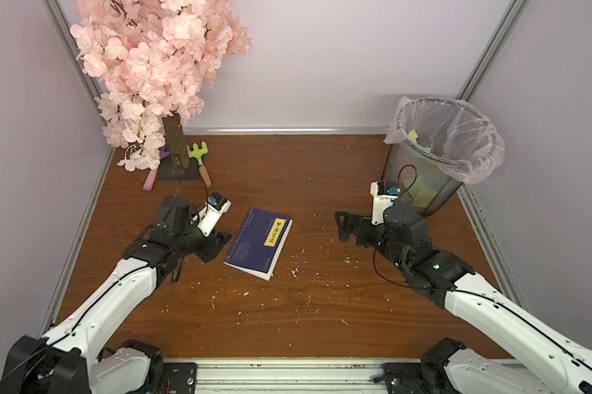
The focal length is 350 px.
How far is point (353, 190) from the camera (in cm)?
108.2
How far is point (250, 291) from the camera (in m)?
0.88
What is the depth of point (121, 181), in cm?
111.3
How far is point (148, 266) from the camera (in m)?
0.57
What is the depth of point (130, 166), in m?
0.77
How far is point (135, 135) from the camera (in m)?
0.74
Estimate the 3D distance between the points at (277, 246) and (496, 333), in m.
0.51
